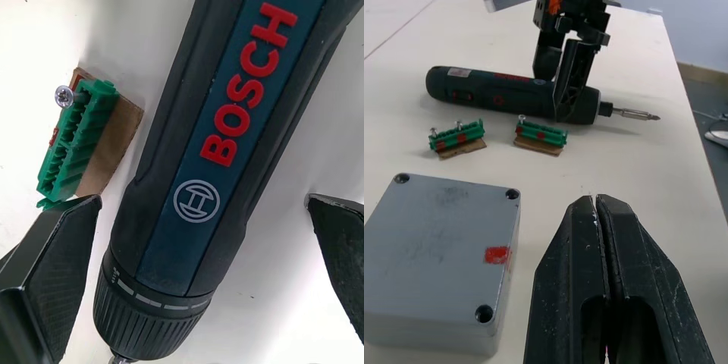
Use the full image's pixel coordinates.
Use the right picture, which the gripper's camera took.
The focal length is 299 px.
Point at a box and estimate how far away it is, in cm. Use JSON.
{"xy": [425, 250], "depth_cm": 13.8}
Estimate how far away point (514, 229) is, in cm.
15.8
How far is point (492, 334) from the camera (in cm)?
13.2
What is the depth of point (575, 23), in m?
0.23
